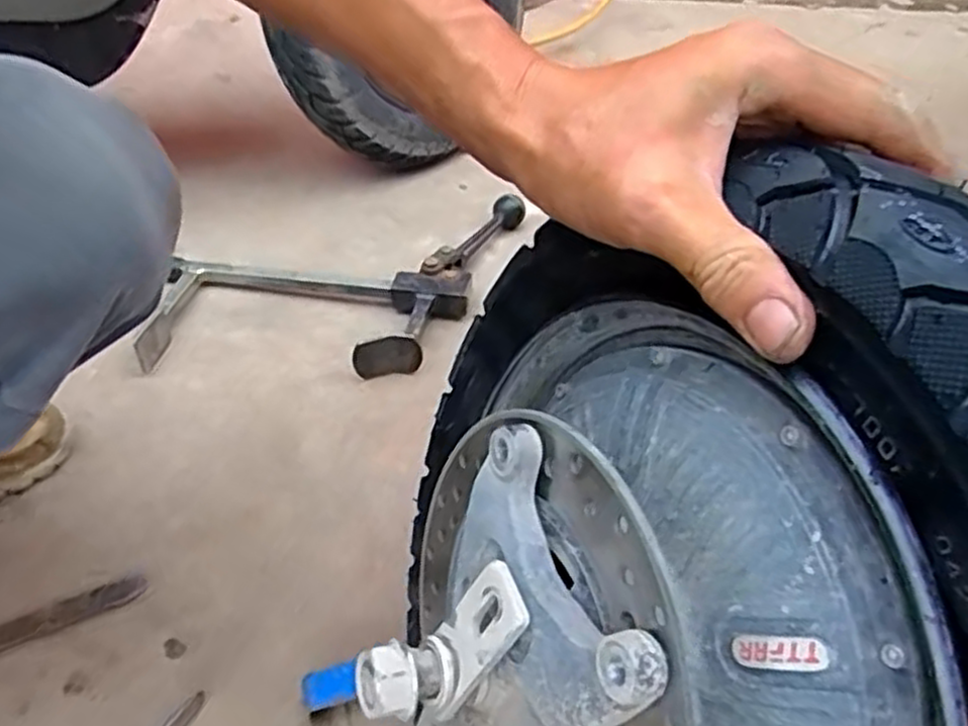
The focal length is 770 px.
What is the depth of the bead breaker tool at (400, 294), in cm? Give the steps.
Edges: (141, 369), (523, 203)
Physical size parallel to the image plane ≈ 44.5 cm
Size in pixels = √((523 − 141)² + (369 − 203)²) = 417 px
Depth = focal length × physical size ÷ size in pixels = 770 × 44.5 ÷ 417 = 82.2 cm
